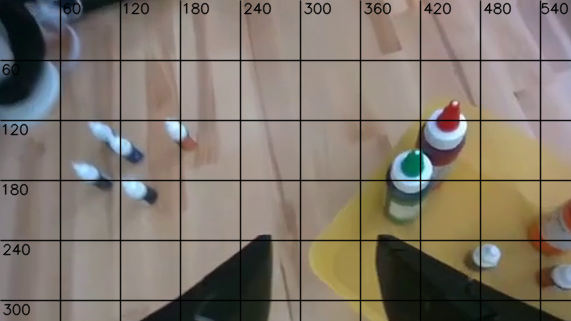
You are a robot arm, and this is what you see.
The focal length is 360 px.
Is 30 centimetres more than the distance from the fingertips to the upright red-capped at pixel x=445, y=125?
yes
